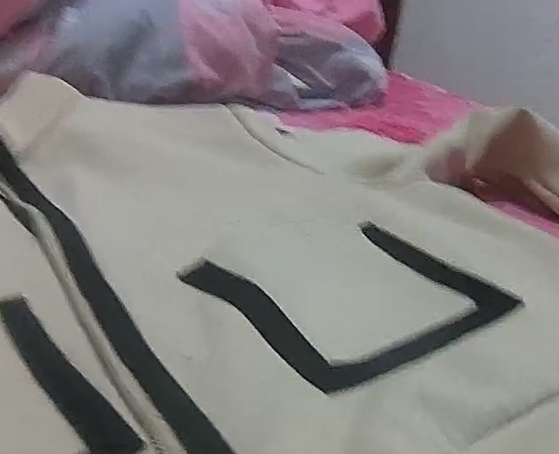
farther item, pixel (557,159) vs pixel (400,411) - pixel (557,159)
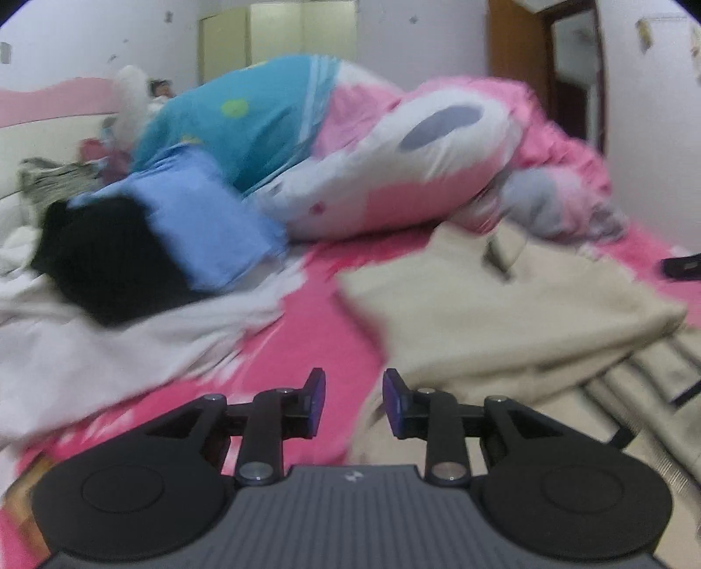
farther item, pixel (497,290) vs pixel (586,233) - pixel (586,233)
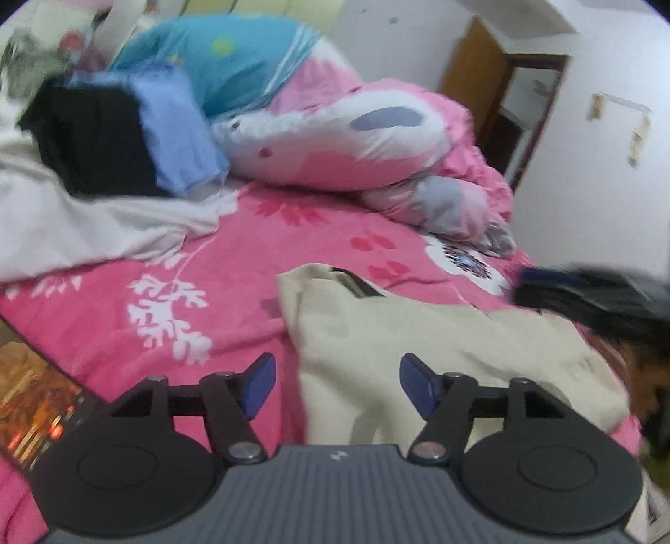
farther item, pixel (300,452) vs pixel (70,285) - pixel (70,285)
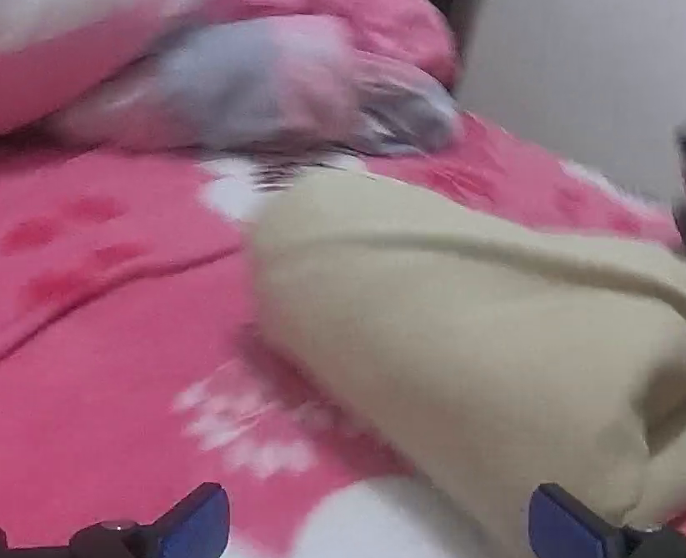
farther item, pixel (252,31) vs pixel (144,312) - pixel (252,31)
